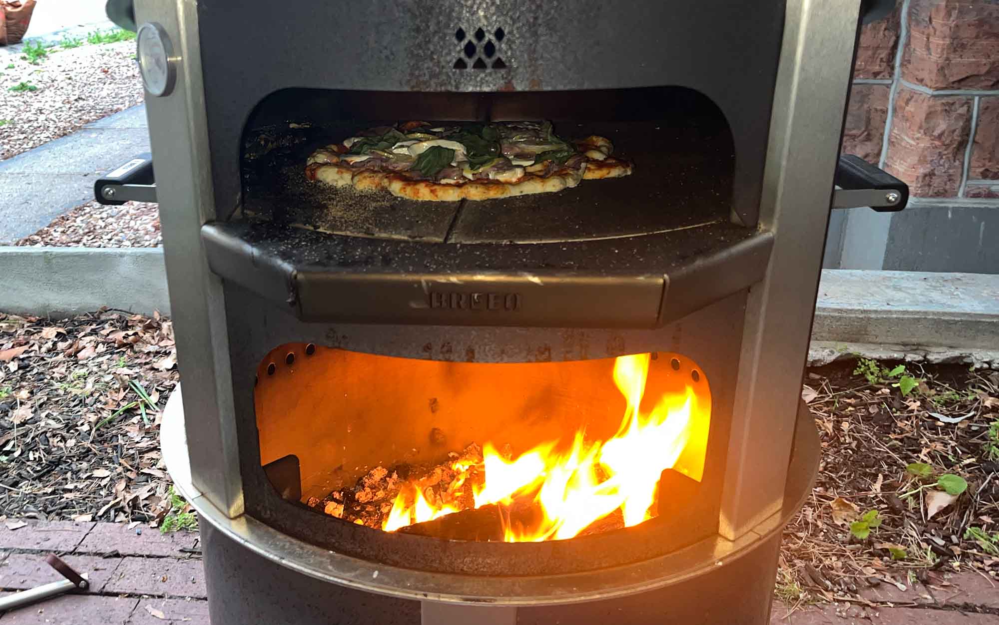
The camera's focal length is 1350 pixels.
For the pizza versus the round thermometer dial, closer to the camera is the round thermometer dial.
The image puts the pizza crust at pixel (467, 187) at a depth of 49.5 inches.
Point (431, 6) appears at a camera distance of 43.0 inches.
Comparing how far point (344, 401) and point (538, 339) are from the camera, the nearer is point (538, 339).
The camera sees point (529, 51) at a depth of 43.1 inches.
